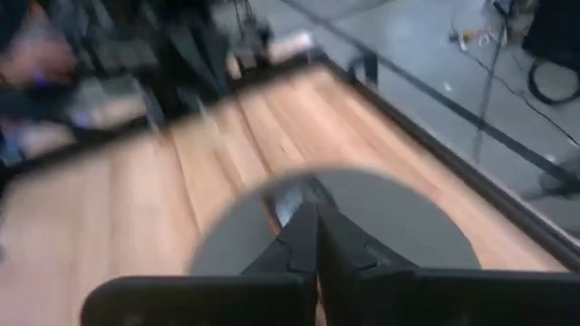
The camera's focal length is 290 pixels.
Which has the lower depth value, the point at (381, 15) or the point at (325, 144)? Answer in a sentence.
Pretty sure it's the point at (325, 144).

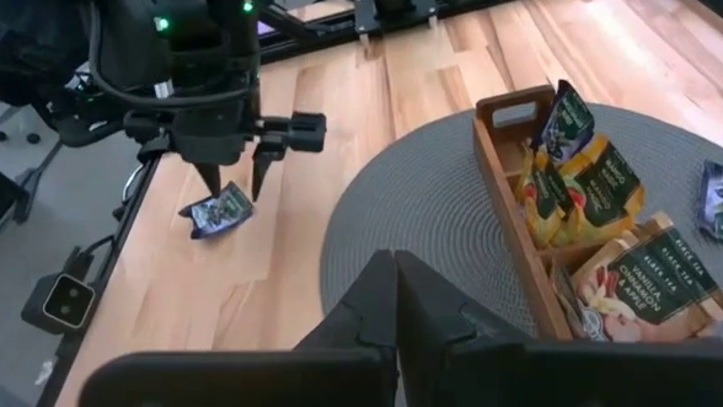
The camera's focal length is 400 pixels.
Which has the lower depth value, the point at (392, 237) or the point at (367, 146)? Answer in a sentence.
Pretty sure it's the point at (392, 237).

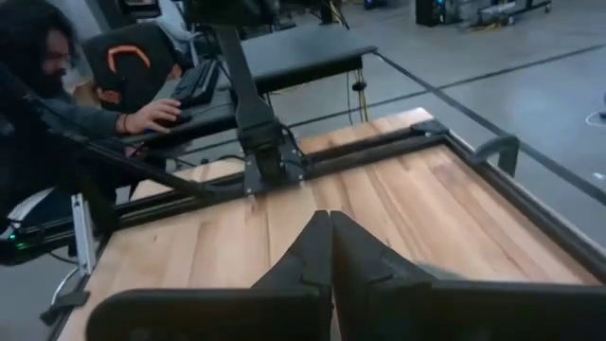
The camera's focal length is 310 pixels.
Which has the lower depth value, the point at (530, 82) or the point at (462, 253)? Answer in a sentence.
Pretty sure it's the point at (462, 253).

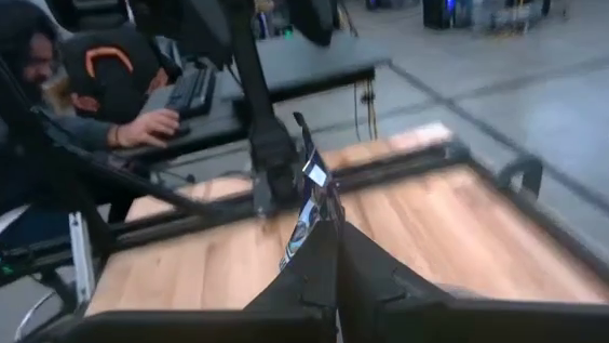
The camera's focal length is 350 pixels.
Which has the lower depth value, the point at (560, 277) or the point at (482, 66)? Answer in a sentence.
Pretty sure it's the point at (560, 277).

